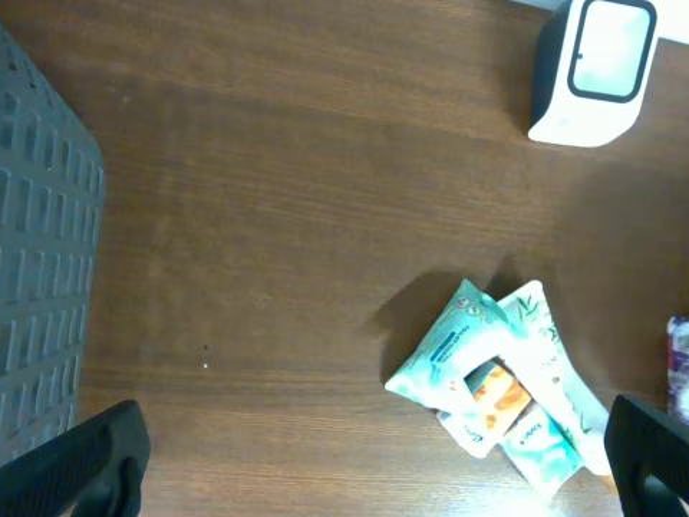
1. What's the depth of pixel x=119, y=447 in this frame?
9.0 cm
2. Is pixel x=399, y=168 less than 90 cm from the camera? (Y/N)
Y
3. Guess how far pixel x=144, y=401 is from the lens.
40.9 cm
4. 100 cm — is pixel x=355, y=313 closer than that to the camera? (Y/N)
Y
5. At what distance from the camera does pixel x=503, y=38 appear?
46.2 cm
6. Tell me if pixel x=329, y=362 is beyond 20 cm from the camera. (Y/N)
Y
